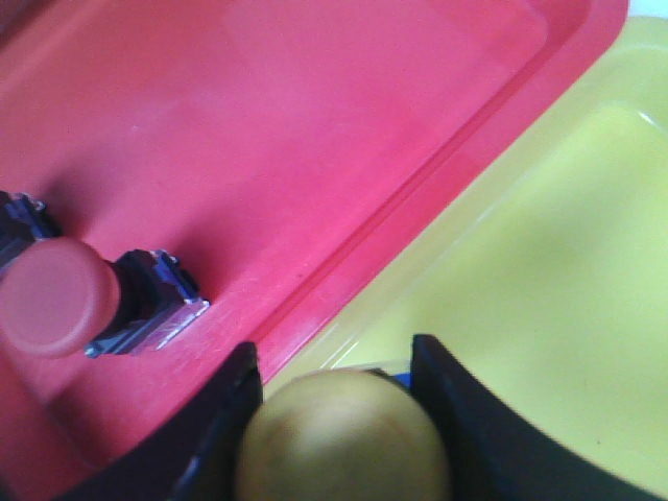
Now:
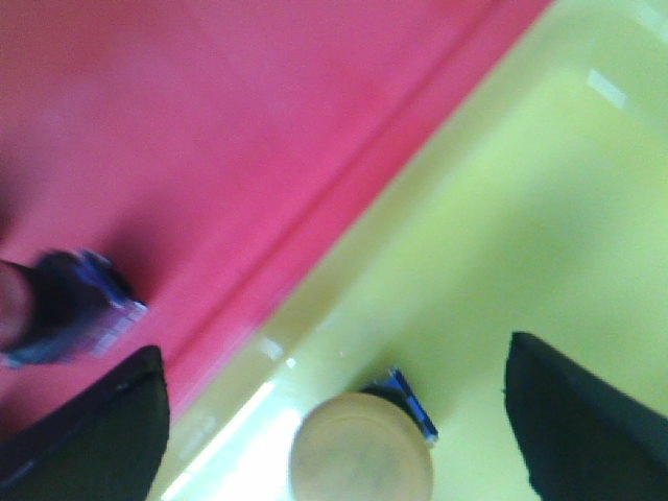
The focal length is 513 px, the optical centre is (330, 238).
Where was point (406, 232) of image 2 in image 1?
[460, 246]
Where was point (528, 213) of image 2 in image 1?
[578, 234]
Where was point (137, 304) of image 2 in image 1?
[204, 302]
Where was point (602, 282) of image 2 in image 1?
[647, 302]
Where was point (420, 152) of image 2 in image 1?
[481, 172]
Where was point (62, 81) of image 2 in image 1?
[139, 91]
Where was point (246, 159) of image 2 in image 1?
[310, 171]
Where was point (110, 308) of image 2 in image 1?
[183, 305]
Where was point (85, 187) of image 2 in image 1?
[157, 190]
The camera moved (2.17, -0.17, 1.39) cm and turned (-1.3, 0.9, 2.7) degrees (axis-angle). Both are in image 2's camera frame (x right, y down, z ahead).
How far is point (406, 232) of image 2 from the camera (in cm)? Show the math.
Match in image 1: (460, 246)
Lens distortion: small
Without the rotation = (460, 246) rotated by (1.3, -0.9, -2.7) degrees = (451, 228)
Disparity in x = 451 - 406 = 45 px
Pixels from centre = 451 - 330 = 121 px
Depth = (focal length * move right - pixels from centre * move ahead) / disparity = (513 * 2.17 - 121 * 1.39) / 45 = (1113.21 - 168.19) / 45 = 945.02 / 45 = 21.0 cm
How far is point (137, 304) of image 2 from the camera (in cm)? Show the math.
Match in image 1: (204, 302)
Lens distortion: small
Without the rotation = (204, 302) rotated by (1.3, -0.9, -2.7) degrees = (199, 296)
Disparity in x = 199 - 137 = 62 px
Pixels from centre = 199 - 330 = -131 px
Depth = (focal length * move right - pixels from centre * move ahead) / disparity = (513 * 2.17 - (-131) * 1.39) / 62 = (1113.21 - (-182.09)) / 62 = 1295.3 / 62 = 20.9 cm
